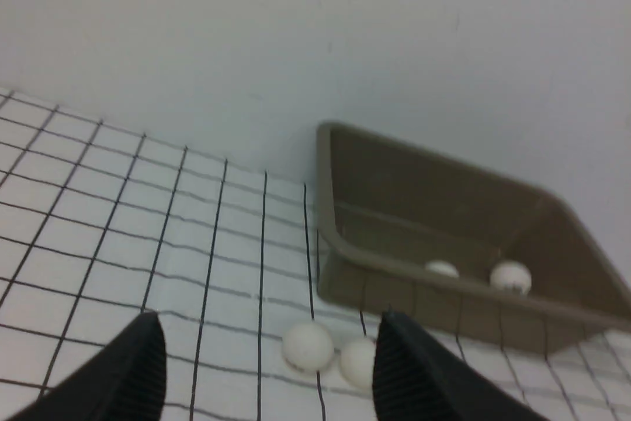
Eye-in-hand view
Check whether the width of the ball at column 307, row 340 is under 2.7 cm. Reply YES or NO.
NO
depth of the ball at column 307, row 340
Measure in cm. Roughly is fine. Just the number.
39
